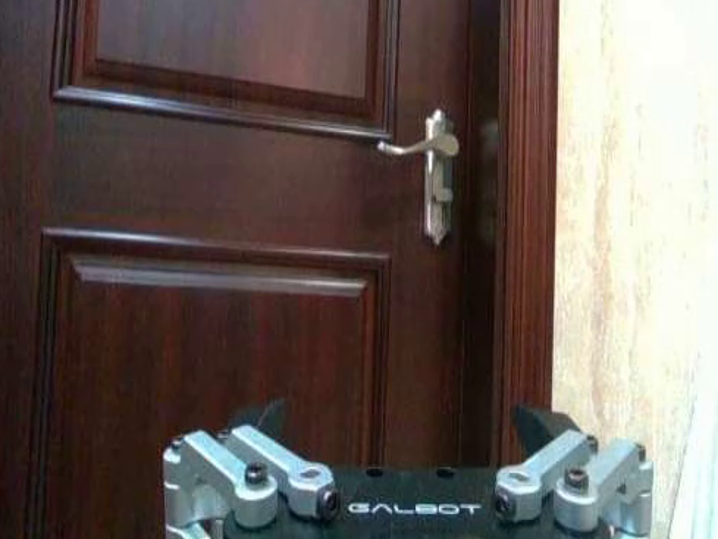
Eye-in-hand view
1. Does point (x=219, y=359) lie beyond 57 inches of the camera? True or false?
false
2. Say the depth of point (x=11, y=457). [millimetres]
601 millimetres
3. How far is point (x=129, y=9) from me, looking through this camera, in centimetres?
64.6 centimetres
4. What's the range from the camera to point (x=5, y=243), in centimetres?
60.9 centimetres
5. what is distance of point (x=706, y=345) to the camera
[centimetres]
65.8 centimetres
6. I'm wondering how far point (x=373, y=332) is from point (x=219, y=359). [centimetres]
21.2 centimetres
